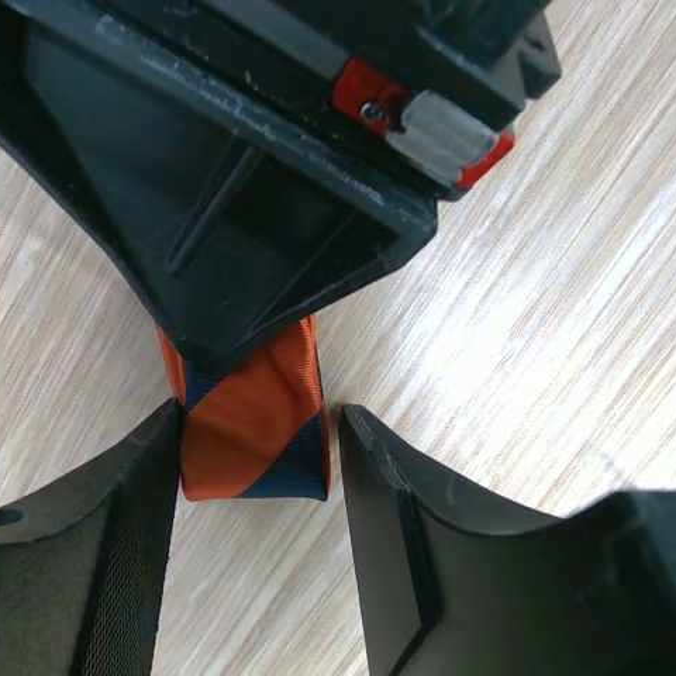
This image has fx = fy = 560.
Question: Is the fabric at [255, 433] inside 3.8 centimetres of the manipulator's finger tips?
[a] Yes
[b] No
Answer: [a] Yes

